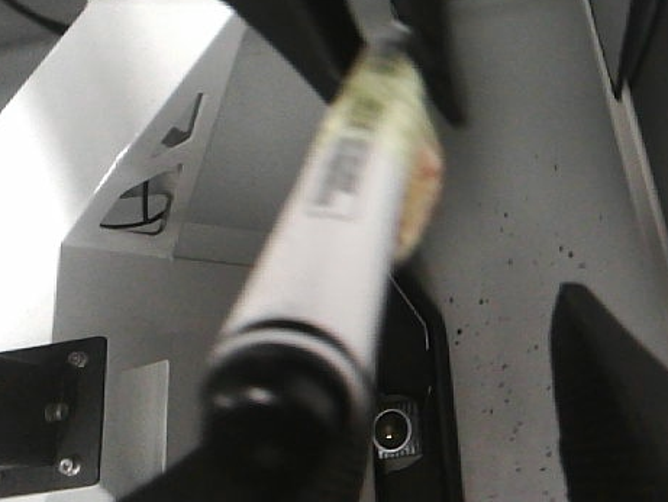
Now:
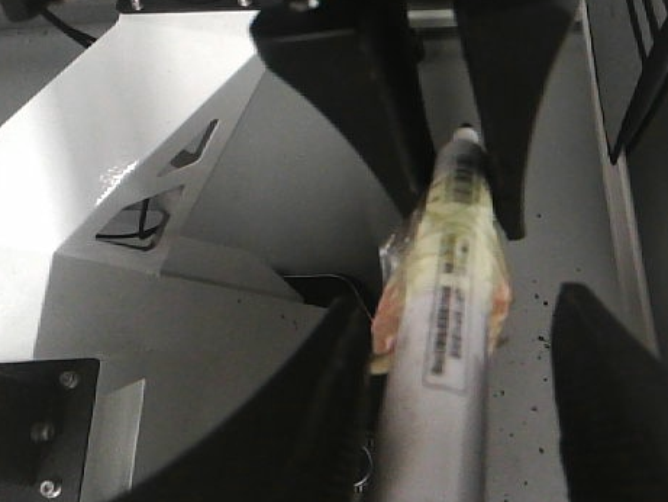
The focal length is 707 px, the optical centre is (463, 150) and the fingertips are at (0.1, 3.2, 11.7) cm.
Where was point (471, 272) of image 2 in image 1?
[381, 128]
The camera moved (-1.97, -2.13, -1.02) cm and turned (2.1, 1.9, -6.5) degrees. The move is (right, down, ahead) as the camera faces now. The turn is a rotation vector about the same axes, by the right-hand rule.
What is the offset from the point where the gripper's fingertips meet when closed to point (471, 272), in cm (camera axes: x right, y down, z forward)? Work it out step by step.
In image 1: (381, 128)
Lens distortion: small
With the camera's turn undone = (381, 128) rotated by (-2.1, -1.9, 6.5) degrees = (359, 143)
Shift in y = 143 − 272 = -129 px
Pixels from centre = 143 − 150 = -7 px
Depth = (focal length × move down − pixels from centre × move ahead) / shift = (707 × (-2.13) − (-7) × (-1.02)) / (-129) = (-1505.91 − 7.14) / (-129) = -1513.05 / (-129) = 11.7 cm
Right of the camera = (x − centre x) × depth / focal length = (471 − 463) × 11.7 / 707 = 0.1 cm
Down from the camera = (y − centre y) × depth / focal length = (272 − 150) × 11.7 / 707 = 2.0 cm
Offset = (right, down, depth) − fingertips = (0.1, 2.0, 11.7) − (0.1, 3.2, 11.7) = (0.0, -1.2, 0.0) cm
If I closed now, would that point be between the fingertips? maybe
